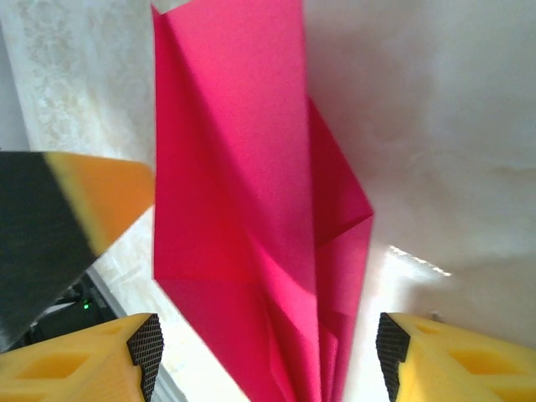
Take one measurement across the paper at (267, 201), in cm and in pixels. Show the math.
Physical size ~ 7.0 cm
Opposite edges: (156, 201), (366, 201)
Size in pixels = 366 - 156 = 210 px
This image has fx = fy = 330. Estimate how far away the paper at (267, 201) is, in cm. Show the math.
Distance = focal length * physical size / size in pixels = 330 * 7.0 / 210 = 11.0 cm
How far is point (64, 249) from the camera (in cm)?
9.8
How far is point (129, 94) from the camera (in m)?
0.198
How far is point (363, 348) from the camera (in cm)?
11.1
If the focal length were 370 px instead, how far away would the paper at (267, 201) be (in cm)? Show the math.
Distance = focal length * physical size / size in pixels = 370 * 7.0 / 210 = 12.3 cm
